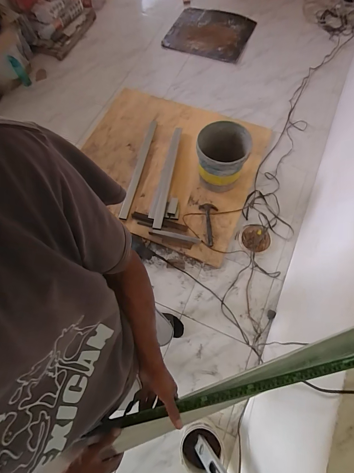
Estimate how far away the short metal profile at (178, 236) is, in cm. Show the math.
Endpoints: (149, 230), (201, 241)
Physical span ≈ 31.8 cm
Apparent span = √((201 - 149)² + (241 - 230)²) = 53 px
Focal length ≈ 260 px
Depth = focal length · physical span / apparent span = 260 · 31.8 / 53 = 156.0 cm
